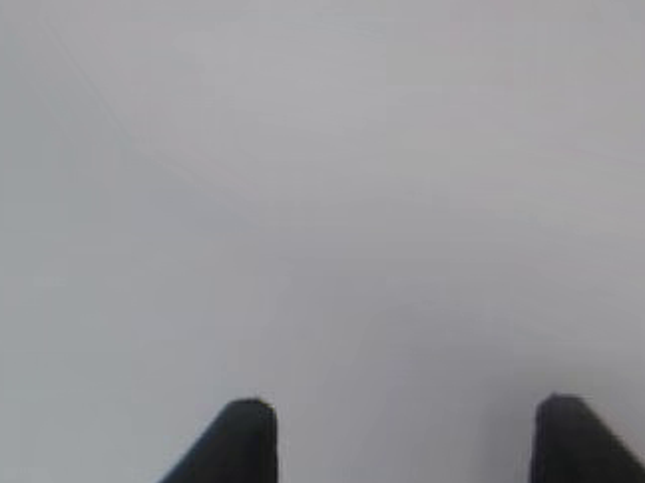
<question>Say how far the spot at pixel [170, 68] is from the spot at pixel [82, 160].
[A] 42mm
[B] 27mm
[C] 12mm
[D] 18mm</question>
<answer>[A] 42mm</answer>
<question>Tell me how far into the scene the spot at pixel [552, 255] sits, measured from the camera.
[A] 314mm
[B] 612mm</question>
<answer>[A] 314mm</answer>
<question>Estimate how far from the lens the spot at pixel [490, 271] is.
[A] 688mm
[B] 67mm
[C] 317mm
[D] 146mm</question>
<answer>[C] 317mm</answer>
<question>Measure the spot at pixel [552, 255] to the spot at pixel [327, 66], straight line.
[A] 96mm
[B] 48mm
[C] 24mm
[D] 12mm</question>
<answer>[A] 96mm</answer>
<question>Camera-to-spot at pixel [82, 160] range?
[A] 329mm
[B] 77mm
[C] 159mm</question>
<answer>[A] 329mm</answer>
